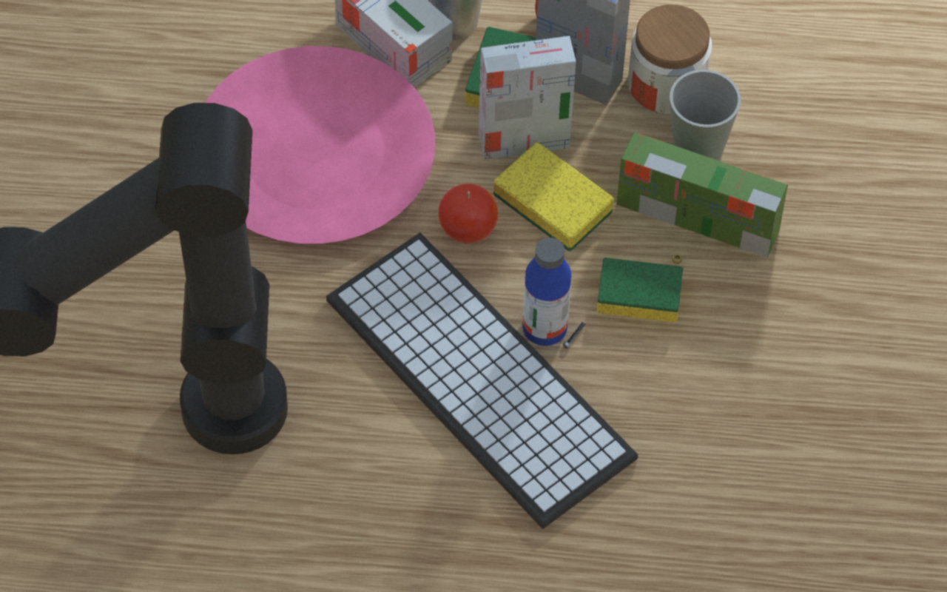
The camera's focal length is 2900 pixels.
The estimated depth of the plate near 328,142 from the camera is 3.23 m.
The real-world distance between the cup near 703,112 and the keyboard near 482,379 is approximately 0.42 m.
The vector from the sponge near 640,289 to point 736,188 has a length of 0.15 m.
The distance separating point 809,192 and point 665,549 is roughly 0.48 m.
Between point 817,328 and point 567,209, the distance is 0.30 m.
